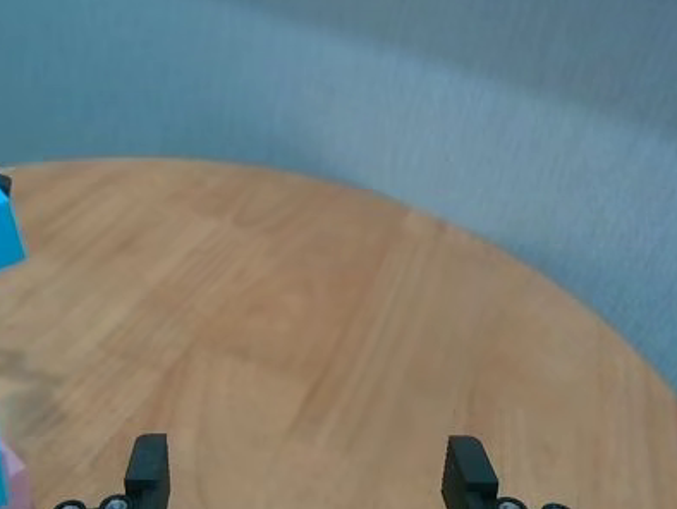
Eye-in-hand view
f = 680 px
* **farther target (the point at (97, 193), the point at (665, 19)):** the point at (97, 193)
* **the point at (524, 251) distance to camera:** 54.2 cm
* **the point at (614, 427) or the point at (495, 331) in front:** the point at (614, 427)
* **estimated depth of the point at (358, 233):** 52.9 cm
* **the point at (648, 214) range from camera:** 48.3 cm
